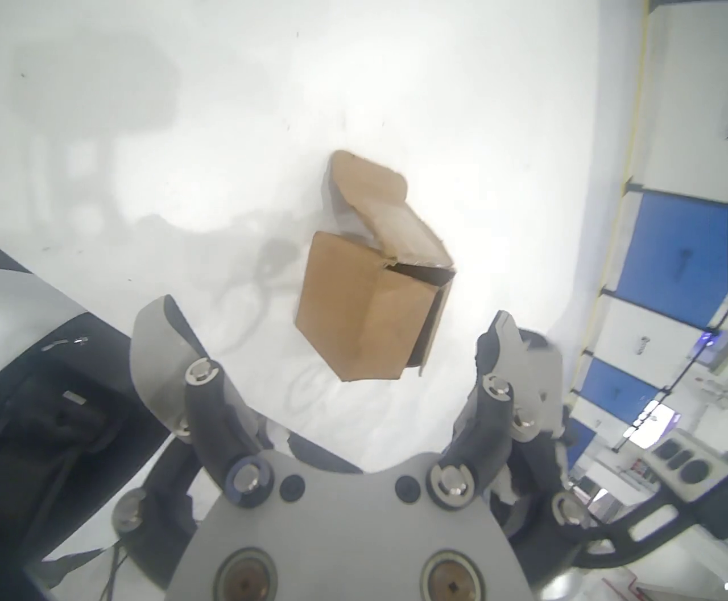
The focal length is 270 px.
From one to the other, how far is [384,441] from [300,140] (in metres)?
0.416

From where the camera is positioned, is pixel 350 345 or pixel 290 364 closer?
pixel 350 345

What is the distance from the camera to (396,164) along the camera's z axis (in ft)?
0.741

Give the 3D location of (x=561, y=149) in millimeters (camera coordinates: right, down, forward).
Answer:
(284, -206, 354)

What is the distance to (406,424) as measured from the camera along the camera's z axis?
0.438 meters

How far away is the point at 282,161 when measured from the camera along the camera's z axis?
177 mm

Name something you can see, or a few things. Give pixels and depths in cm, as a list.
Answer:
- carton (368, 308): 16.3 cm

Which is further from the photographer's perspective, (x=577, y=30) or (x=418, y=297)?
(x=577, y=30)

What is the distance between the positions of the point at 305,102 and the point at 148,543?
8.47 inches

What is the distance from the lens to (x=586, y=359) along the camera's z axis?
13.094 feet

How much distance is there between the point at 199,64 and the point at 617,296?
443.8 centimetres

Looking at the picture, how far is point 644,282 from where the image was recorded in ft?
9.070

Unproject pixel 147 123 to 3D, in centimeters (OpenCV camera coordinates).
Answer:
(-10.7, -9.1, 13.3)

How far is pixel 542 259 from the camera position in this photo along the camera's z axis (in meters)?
0.463

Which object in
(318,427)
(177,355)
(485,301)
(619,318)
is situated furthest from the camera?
(619,318)

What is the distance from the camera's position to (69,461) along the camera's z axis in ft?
1.573

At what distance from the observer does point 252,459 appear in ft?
0.199

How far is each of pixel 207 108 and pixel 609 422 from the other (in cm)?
608.5
